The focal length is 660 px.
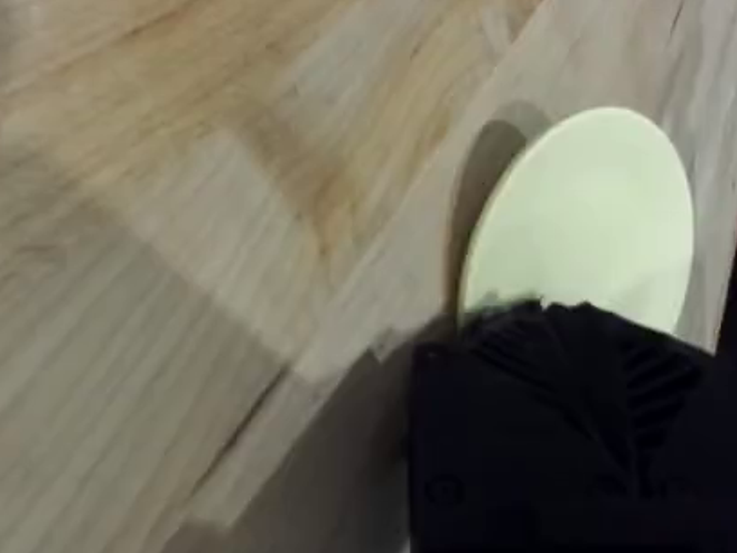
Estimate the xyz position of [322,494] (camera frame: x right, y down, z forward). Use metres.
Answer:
(-0.010, 0.048, 0.146)

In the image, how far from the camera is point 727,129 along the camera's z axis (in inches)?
24.08

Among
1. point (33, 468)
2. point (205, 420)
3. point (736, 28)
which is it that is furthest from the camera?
point (736, 28)

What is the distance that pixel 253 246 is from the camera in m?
0.12

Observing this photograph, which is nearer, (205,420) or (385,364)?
(205,420)

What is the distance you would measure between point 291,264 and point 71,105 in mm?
52

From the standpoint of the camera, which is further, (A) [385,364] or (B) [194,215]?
(A) [385,364]

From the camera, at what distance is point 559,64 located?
9.77 inches

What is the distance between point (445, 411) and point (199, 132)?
0.253 feet

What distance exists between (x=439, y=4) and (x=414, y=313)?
3.25 inches

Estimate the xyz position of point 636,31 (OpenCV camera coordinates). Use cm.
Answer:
(13.9, -12.7, 33.5)

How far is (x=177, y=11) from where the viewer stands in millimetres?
108

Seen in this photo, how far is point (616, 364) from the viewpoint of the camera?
0.16 m

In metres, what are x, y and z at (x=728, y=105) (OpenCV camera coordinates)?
(0.344, -0.163, 0.614)

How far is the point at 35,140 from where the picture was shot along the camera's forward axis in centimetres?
9.1

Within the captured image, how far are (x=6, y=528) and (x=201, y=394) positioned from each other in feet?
0.12

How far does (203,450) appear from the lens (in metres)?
0.12

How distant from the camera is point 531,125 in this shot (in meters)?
0.23

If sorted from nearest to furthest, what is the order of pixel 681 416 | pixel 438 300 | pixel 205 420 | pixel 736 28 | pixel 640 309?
pixel 205 420 < pixel 681 416 < pixel 438 300 < pixel 640 309 < pixel 736 28

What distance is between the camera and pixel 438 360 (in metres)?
0.16

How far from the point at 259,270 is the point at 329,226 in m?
0.02

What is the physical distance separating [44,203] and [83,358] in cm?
2.3

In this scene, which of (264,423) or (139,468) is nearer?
(139,468)
